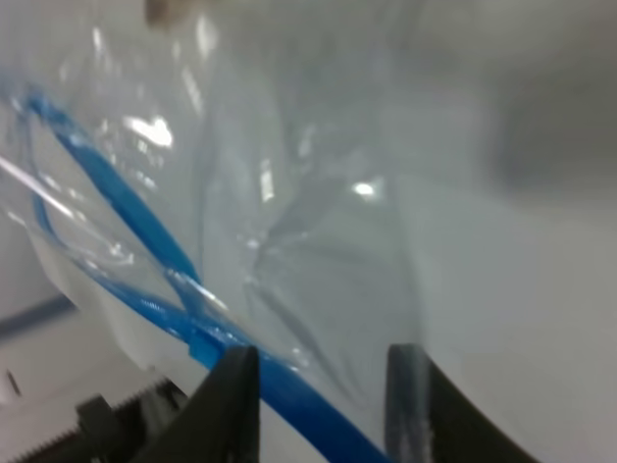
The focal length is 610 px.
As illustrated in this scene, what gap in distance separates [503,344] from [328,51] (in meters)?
0.092

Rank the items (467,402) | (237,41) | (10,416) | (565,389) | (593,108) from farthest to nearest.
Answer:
(10,416) → (237,41) → (565,389) → (593,108) → (467,402)

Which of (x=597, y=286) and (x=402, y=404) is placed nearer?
(x=402, y=404)

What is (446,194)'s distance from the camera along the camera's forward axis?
158 mm

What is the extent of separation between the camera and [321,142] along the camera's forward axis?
0.633ft

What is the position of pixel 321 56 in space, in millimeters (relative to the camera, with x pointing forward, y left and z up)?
(177, -4, 50)

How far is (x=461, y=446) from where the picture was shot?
8.3 centimetres

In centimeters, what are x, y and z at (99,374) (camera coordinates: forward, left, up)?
(134.6, 45.7, -31.3)

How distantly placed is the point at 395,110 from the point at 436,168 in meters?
0.019

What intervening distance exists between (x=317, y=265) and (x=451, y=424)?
0.448 feet

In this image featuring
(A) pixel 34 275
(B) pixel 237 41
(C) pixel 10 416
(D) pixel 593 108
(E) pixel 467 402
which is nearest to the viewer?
(E) pixel 467 402

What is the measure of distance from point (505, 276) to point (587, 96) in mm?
50

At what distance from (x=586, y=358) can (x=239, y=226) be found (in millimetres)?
150

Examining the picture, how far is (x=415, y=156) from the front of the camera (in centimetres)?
16.1

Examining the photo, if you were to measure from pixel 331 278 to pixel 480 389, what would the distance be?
0.213 feet

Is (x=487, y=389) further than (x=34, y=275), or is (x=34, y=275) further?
(x=34, y=275)

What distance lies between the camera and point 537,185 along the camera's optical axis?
13.4 centimetres

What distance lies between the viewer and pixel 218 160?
25.0cm

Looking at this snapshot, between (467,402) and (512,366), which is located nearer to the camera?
(467,402)

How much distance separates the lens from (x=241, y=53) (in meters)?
0.212

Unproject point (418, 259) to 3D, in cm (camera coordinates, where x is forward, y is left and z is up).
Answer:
(17.6, -3.2, -0.8)

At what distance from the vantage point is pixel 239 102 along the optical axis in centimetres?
22.6

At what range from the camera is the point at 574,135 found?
0.122 m
